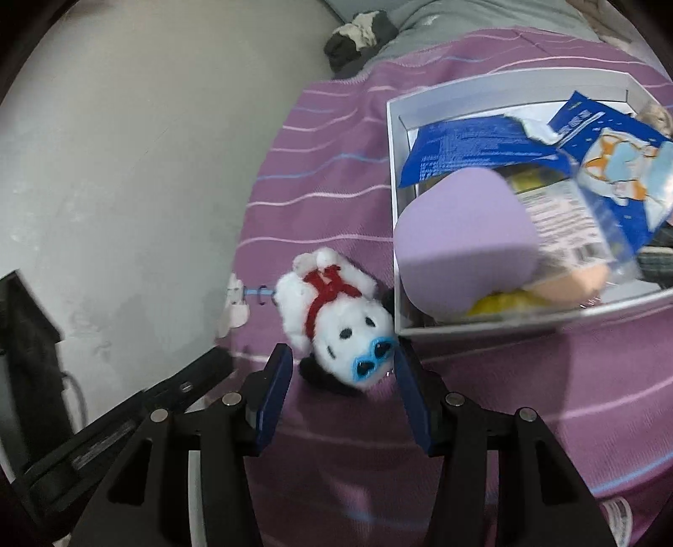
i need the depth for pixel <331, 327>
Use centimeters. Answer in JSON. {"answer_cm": 12.0}
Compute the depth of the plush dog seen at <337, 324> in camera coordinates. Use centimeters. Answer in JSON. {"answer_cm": 12.0}
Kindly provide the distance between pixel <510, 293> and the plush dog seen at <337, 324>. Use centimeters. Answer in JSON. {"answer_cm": 7.8}
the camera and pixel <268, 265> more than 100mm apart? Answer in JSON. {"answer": true}
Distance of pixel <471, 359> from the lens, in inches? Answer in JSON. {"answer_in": 4.3}
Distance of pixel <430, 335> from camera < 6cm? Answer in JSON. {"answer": false}
